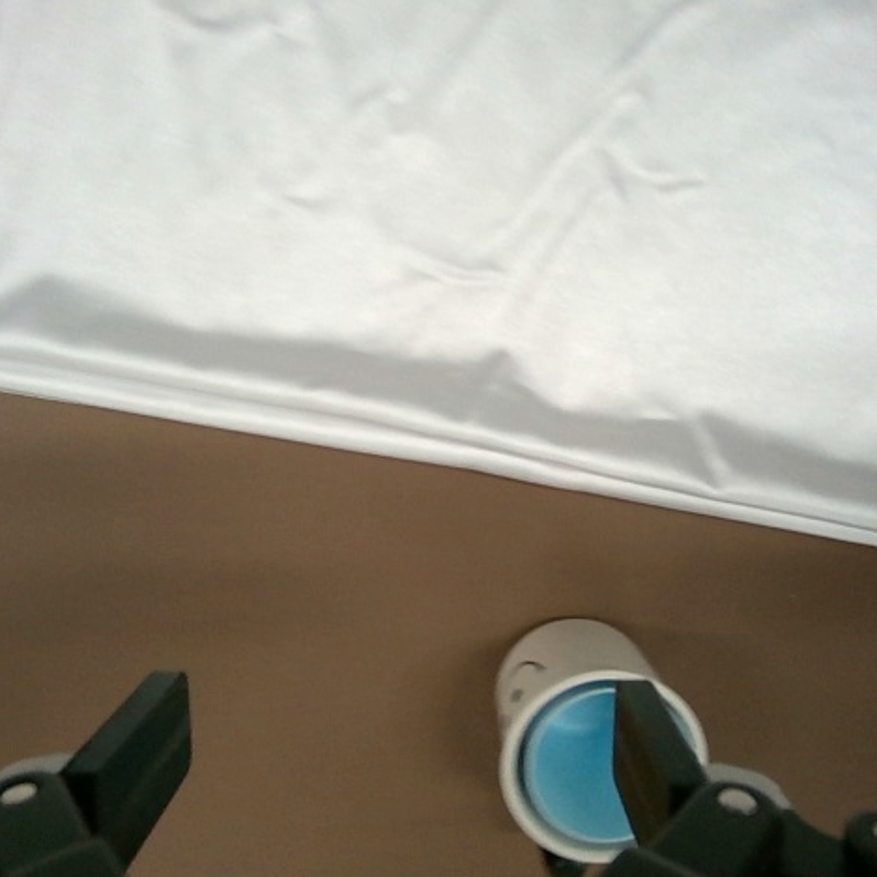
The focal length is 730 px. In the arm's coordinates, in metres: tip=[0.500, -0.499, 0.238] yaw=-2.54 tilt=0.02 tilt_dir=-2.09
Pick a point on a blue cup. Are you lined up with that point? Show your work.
Blue cup: at (580, 769)
Where the gripper would land: (424, 515)
Offset right in the image ≈ 0.072 m
Offset up in the image ≈ -0.107 m
Image right, in the arm's axes = (cos(yaw), sin(yaw)) = (cos(-2.54), sin(-2.54)) = (-0.824, -0.566)
Image up, in the arm's axes = (-sin(yaw), cos(yaw)) = (0.566, -0.824)
Move = offset right · image right + offset up · image up = 0.072 · (-0.824, -0.566) + (-0.107) · (0.566, -0.824) = (-0.120, 0.047) m
Target = tip + move = (0.500, -0.499) + (-0.120, 0.047) = (0.380, -0.452) m
Length of the move = √((-0.120)² + 0.047²) = 0.129 m
Lined up (within 0.02 m)? 0.129 ≥ 0.02, so no
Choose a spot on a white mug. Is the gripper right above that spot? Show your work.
White mug: at (565, 659)
Where the gripper would land: (424, 515)
Offset right in the image ≈ 0.070 m
Offset up in the image ≈ -0.065 m
Image right, in the arm's axes = (cos(yaw), sin(yaw)) = (cos(-2.54), sin(-2.54)) = (-0.824, -0.566)
Image up, in the arm's axes = (-sin(yaw), cos(yaw)) = (0.566, -0.824)
Move = offset right · image right + offset up · image up = 0.070 · (-0.824, -0.566) + (-0.065) · (0.566, -0.824) = (-0.094, 0.014) m
Target = tip + move = (0.500, -0.499) + (-0.094, 0.014) = (0.406, -0.485) m
Length of the move = √((-0.094)² + 0.014²) = 0.095 m
Lined up (within 0.02 m)? 0.095 ≥ 0.02, so no
